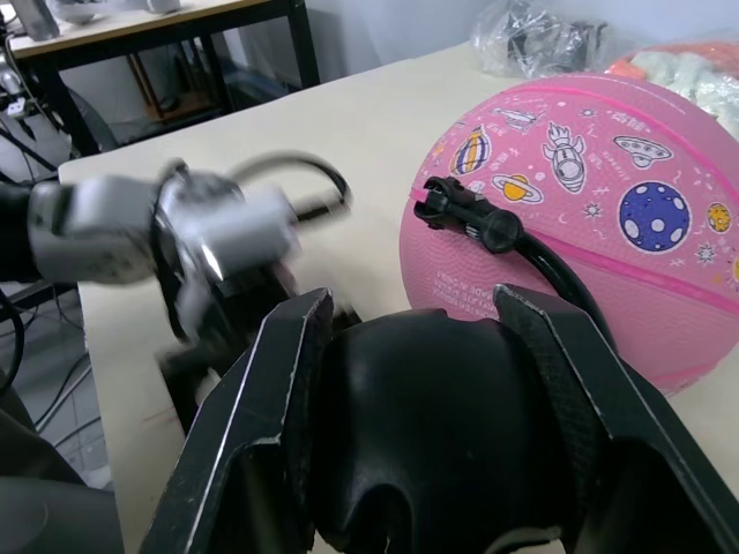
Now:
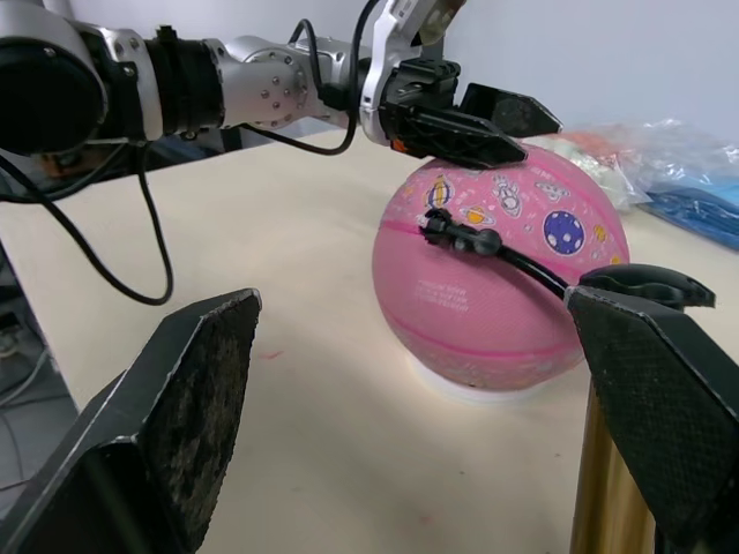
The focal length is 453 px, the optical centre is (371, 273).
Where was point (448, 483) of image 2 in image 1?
hidden
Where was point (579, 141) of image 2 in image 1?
[713, 55]
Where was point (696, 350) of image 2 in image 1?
on the gripper
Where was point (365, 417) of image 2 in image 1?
hidden
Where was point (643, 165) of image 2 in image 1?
out of view
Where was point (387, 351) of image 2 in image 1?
hidden
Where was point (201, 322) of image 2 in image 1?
on the gripper
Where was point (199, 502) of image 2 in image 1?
on the gripper
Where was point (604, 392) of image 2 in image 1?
on the gripper
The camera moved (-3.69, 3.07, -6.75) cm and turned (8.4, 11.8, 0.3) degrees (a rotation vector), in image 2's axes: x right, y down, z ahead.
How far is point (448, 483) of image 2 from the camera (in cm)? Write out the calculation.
Match in image 1: hidden, so can't triangulate
Estimated depth ≈ 27.4 cm
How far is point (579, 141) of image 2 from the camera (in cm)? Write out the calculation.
Match in image 1: (713, 55)
Lens distortion: small
Corrected for the turn = (713, 55) rotated by (-8.4, -11.8, -0.3) degrees = (571, 150)
Shift in y = 150 - 141 = 9 px, too small to triangulate
Estimated depth ≈ 68.6 cm
